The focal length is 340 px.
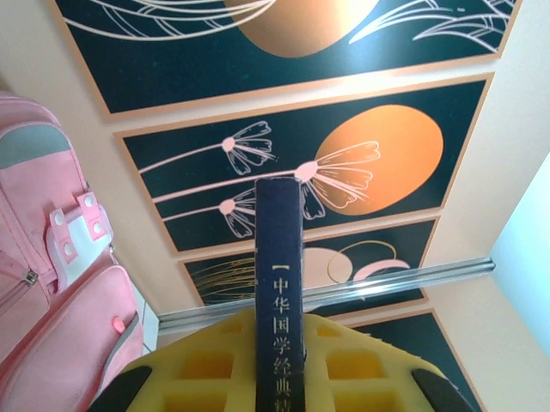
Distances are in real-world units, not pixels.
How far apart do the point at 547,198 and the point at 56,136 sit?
0.918 meters

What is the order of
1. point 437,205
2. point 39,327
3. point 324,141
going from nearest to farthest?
point 39,327 → point 324,141 → point 437,205

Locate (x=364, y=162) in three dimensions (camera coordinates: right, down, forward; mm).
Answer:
(176, -88, 655)

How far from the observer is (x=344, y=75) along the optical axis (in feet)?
1.721

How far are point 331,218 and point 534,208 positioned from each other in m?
0.475

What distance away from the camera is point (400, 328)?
0.886 meters

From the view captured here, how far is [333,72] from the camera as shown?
0.519 metres

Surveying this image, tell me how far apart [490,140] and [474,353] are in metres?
0.525

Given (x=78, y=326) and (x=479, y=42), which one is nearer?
(x=78, y=326)

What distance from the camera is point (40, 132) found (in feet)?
1.126

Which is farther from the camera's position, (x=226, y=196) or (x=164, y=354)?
(x=226, y=196)

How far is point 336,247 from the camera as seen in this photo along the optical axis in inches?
32.95

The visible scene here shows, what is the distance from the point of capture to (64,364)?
1.011ft

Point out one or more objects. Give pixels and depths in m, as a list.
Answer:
- student bag (43, 257): 0.311 m

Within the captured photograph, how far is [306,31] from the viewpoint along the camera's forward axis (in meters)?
0.471

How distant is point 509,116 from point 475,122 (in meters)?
0.065

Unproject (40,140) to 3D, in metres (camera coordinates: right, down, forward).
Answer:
(-0.236, -0.069, 0.342)

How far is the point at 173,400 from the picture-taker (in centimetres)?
6.0
